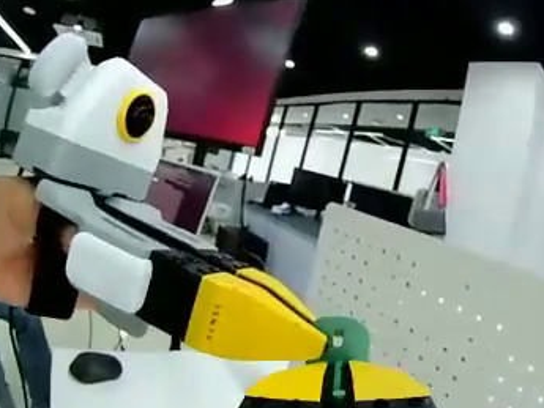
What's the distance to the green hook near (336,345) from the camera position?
12 centimetres
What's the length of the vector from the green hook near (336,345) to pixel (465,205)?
270 centimetres
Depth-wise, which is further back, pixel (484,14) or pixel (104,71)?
Pixel (484,14)
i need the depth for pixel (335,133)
506 centimetres
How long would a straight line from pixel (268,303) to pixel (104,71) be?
13 centimetres
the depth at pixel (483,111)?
230 centimetres
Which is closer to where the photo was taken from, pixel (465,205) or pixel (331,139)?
Pixel (465,205)
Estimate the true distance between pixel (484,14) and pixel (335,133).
306 centimetres
